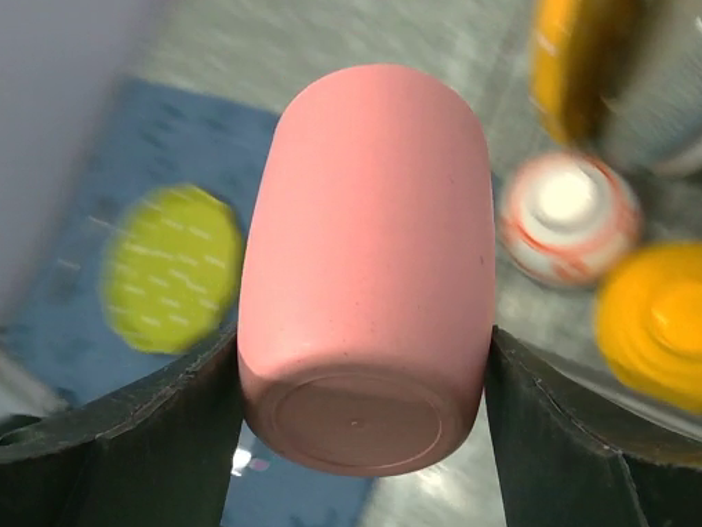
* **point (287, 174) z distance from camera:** 14 cm.
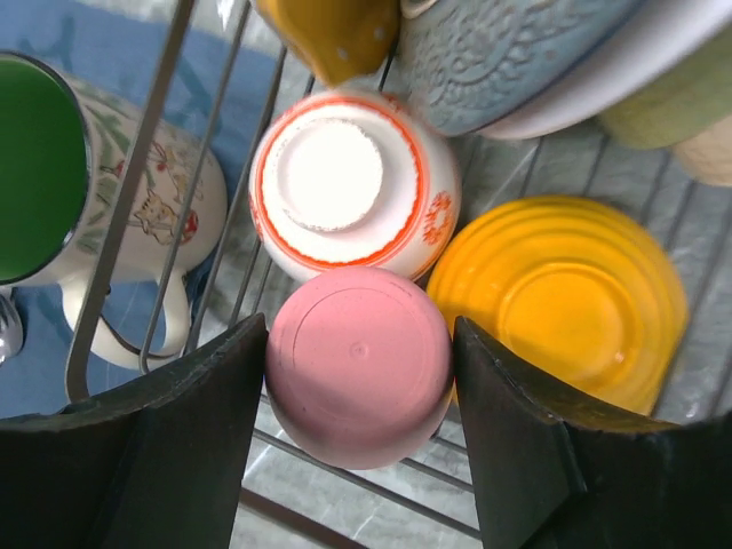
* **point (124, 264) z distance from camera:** 22 cm.
